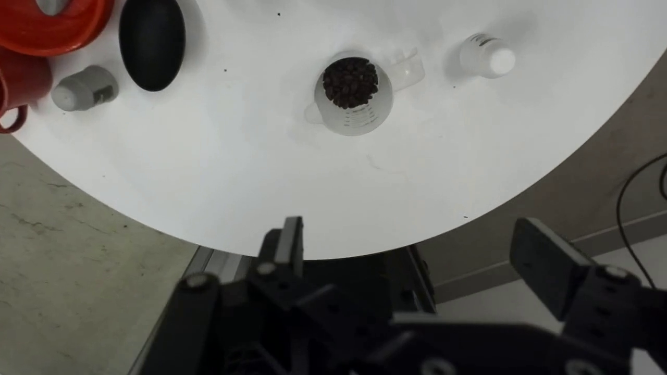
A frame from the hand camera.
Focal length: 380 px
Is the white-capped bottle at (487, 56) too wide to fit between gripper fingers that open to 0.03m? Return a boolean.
True
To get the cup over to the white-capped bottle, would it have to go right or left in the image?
right
